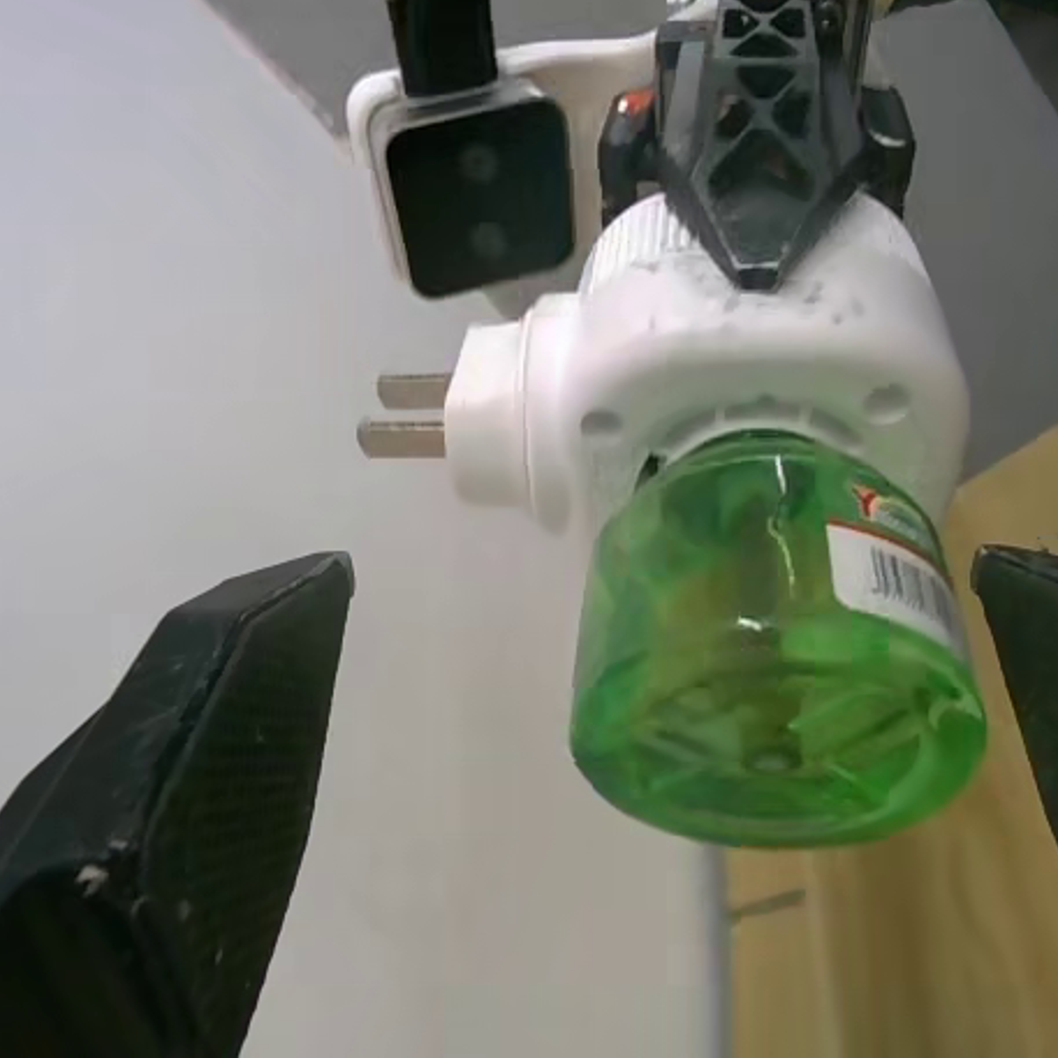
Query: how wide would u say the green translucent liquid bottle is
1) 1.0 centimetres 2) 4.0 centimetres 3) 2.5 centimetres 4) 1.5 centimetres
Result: 2)
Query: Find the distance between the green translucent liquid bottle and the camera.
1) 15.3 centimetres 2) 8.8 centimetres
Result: 2)
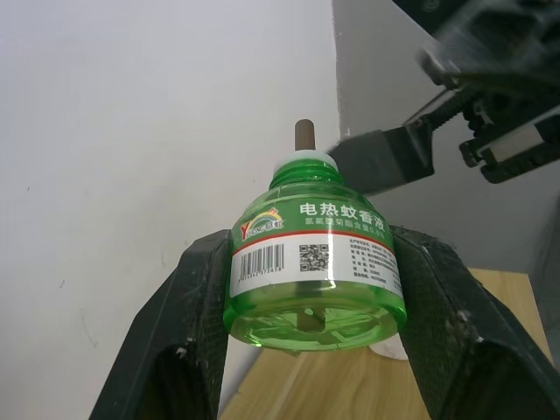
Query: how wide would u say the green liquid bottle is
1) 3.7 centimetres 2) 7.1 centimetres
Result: 1)
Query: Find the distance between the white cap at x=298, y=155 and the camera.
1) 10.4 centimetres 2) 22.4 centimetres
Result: 1)
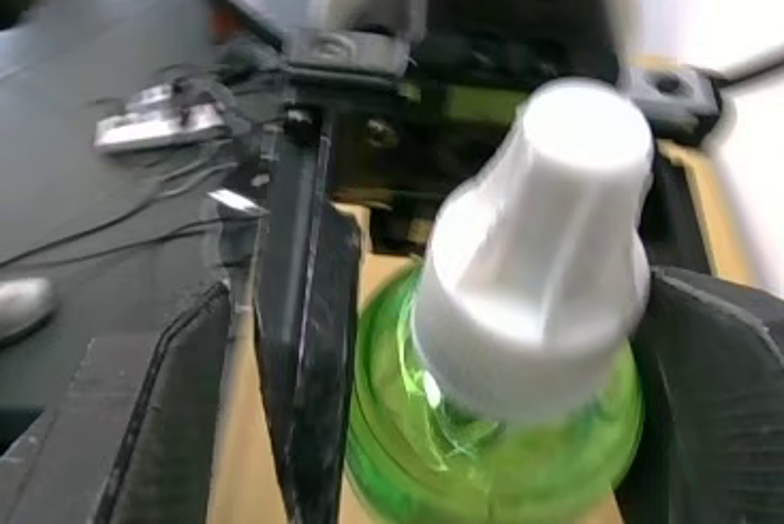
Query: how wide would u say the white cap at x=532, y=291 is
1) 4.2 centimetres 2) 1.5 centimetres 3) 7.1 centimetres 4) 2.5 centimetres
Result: 4)
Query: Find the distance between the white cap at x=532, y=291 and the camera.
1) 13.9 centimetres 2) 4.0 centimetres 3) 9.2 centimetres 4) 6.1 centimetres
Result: 3)
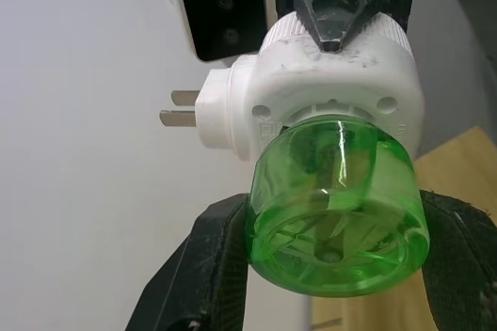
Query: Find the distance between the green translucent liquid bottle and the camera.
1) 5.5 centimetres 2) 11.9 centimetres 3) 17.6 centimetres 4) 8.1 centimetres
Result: 4)
